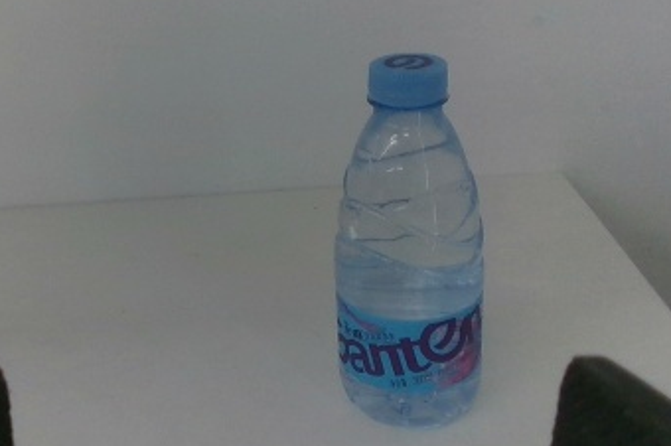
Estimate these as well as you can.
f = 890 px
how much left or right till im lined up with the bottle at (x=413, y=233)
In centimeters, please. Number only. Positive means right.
+6.6
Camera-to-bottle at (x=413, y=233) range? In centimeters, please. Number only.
36.9
